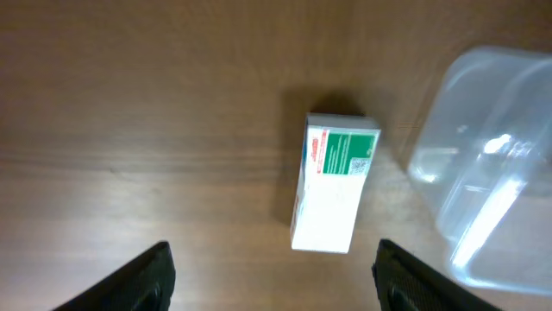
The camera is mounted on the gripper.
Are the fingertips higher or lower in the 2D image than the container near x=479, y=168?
lower
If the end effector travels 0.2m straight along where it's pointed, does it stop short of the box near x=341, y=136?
no
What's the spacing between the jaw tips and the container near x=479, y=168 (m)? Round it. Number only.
0.22
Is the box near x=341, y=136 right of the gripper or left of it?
right
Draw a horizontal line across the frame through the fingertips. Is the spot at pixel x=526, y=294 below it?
yes
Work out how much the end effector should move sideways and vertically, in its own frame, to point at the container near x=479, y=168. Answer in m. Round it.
right: 0.17, down: 0.04
